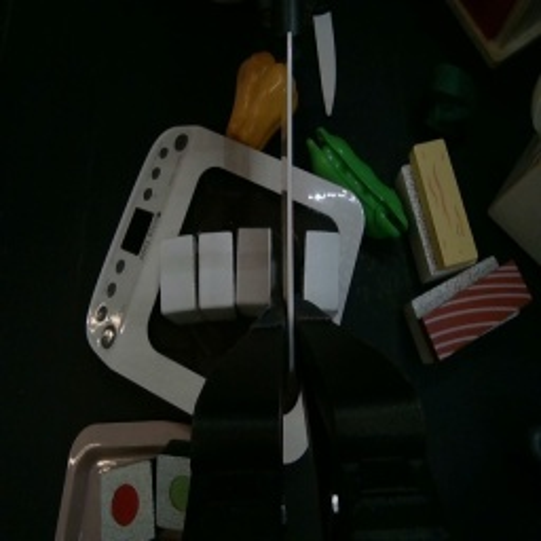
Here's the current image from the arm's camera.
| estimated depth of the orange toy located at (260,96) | 10.7 inches. |
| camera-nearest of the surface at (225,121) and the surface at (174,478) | The surface at (174,478). |
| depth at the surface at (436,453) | 9.6 inches. |
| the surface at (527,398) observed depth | 9.8 inches. |
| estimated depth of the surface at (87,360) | 10.5 inches. |
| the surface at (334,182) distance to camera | 10.3 inches. |
